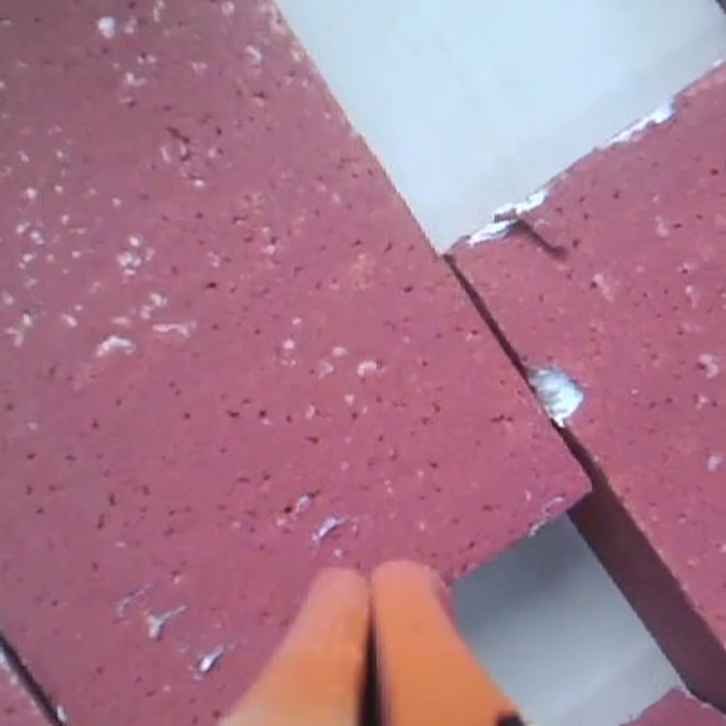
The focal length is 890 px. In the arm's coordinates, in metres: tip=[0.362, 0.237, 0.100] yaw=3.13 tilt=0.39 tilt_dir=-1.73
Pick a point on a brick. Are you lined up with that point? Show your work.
Brick: at (131, 308)
Where the gripper would land: (351, 557)
Gap right in the picture ≈ -0.048 m
Gap up in the picture ≈ 0.051 m
Picture right, in the arm's axes = (cos(yaw), sin(yaw)) = (cos(3.13), sin(3.13)) = (-1.000, 0.012)
Picture up, in the arm's axes = (-sin(yaw), cos(yaw)) = (-0.012, -1.000)
Move = gap right · picture right + gap up · picture up = -0.048 · (-1.000, 0.012) + 0.051 · (-0.012, -1.000) = (0.047, -0.052) m
Target = tip + move = (0.362, 0.237) + (0.047, -0.052) = (0.409, 0.185) m
Length of the move = √(0.047² + (-0.052)²) = 0.070 m
Lined up (within 0.02 m)? 0.070 ≥ 0.02, so no
